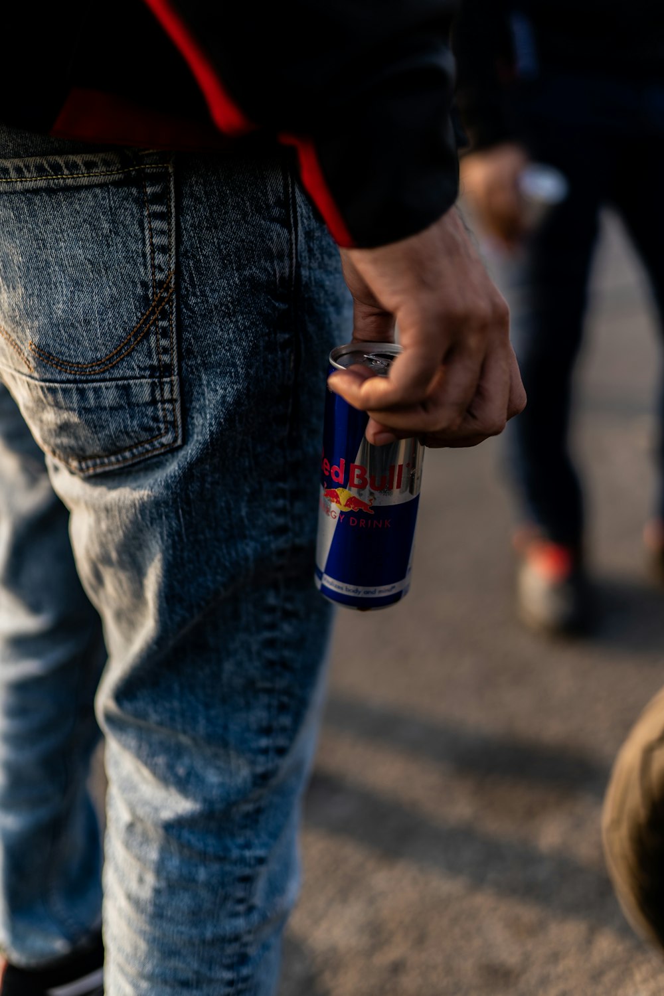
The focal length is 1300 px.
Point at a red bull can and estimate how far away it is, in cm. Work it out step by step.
Position in the image: (365, 498)
Endpoints: (361, 342), (367, 607)
Size in pixels = √((367 - 361)² + (607 - 342)²) = 265 px
Physical size ≈ 13.3 cm
Distance from the camera = focal length · physical size / size in pixels = 1300 · 13.3 / 265 = 65.2 cm
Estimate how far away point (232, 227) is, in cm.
61.2
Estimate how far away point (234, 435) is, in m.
0.641
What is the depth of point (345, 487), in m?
0.648
